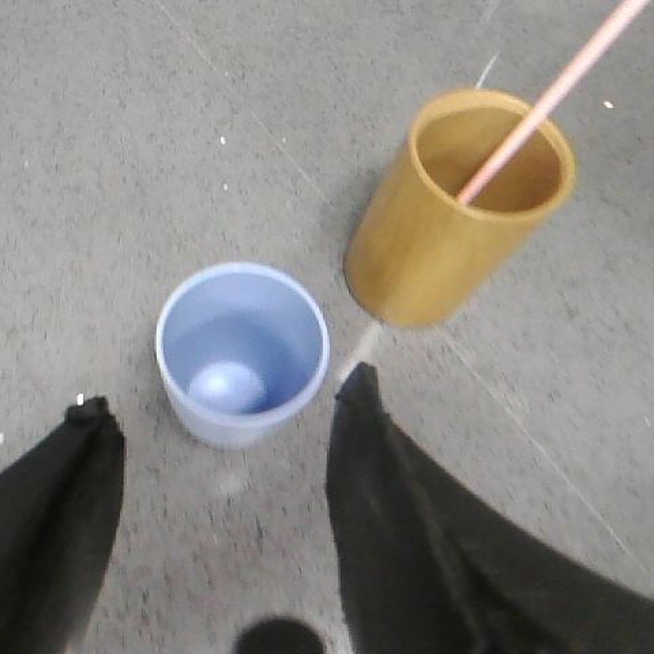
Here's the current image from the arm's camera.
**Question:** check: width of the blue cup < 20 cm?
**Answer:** yes

